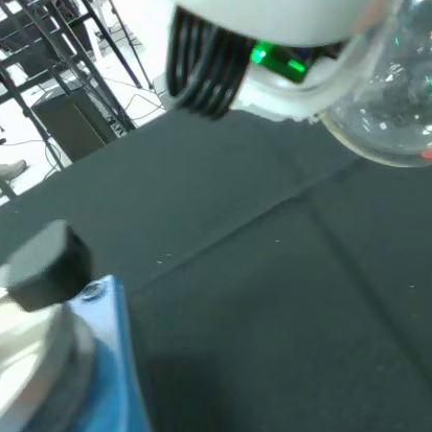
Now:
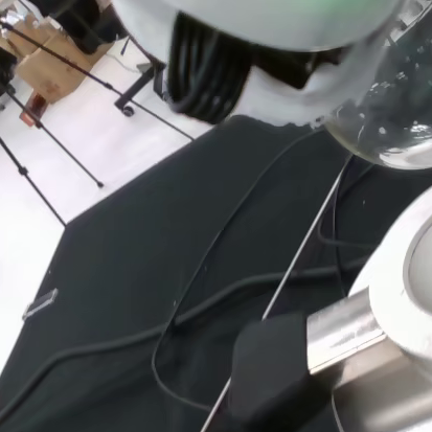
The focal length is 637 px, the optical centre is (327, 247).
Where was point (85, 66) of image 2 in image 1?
out of view
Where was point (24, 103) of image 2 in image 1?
out of view
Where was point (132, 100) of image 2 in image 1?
out of view
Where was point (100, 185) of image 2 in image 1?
out of view
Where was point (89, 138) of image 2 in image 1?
out of view
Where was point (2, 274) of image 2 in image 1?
out of view
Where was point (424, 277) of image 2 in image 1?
out of view
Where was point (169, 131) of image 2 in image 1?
out of view
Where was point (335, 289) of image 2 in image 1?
out of view
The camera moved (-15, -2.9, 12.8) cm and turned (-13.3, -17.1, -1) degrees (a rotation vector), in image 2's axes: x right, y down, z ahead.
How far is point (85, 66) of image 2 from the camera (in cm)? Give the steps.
In image 1: out of view, so can't triangulate
Depth ≈ 417.7 cm
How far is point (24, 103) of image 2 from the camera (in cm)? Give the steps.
In image 1: out of view, so can't triangulate
Depth ≈ 444.0 cm
